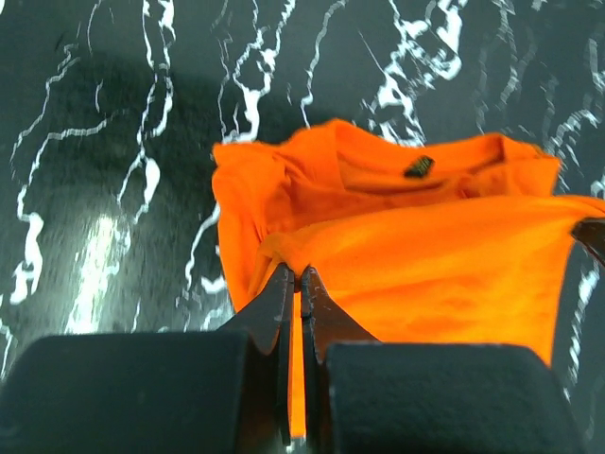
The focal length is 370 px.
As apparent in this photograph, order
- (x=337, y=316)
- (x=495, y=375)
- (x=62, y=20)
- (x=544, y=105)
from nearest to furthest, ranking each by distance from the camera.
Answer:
(x=495, y=375), (x=337, y=316), (x=62, y=20), (x=544, y=105)

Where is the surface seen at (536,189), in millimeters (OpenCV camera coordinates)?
(173, -30, 271)

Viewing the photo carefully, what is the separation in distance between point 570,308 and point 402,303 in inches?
8.29

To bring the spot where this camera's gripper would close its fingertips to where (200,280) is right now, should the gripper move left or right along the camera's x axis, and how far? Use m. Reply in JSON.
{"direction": "left", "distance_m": 0.065}

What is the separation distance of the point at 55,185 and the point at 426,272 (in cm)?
22.0

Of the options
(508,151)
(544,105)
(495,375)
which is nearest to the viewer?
(495,375)

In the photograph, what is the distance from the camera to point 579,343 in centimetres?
32.8

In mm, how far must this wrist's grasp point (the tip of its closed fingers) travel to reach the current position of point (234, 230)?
94

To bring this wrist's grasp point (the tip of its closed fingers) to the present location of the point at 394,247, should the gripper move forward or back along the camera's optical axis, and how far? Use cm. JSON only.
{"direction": "forward", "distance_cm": 3.9}

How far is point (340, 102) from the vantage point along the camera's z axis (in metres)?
0.254

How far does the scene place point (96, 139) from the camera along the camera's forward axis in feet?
0.716

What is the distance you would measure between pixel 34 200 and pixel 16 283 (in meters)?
0.050

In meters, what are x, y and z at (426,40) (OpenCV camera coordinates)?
(0.090, -0.139, 0.267)

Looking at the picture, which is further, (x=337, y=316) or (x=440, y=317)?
(x=440, y=317)

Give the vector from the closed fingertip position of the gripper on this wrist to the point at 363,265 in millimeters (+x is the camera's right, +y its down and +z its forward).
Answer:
(31, -2, 32)

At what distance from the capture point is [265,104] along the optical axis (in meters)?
0.241

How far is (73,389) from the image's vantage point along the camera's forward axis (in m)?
0.031

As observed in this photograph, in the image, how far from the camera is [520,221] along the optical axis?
0.218 metres

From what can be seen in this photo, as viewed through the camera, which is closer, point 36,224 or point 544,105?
point 36,224

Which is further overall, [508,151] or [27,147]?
[508,151]

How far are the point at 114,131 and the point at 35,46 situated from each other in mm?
60

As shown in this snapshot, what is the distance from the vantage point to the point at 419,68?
0.876 feet

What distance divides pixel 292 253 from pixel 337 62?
0.540 feet

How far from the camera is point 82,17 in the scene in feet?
0.694

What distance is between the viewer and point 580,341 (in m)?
0.328

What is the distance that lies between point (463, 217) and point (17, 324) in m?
0.268

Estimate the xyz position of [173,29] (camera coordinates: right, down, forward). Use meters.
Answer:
(-0.080, -0.123, 0.224)
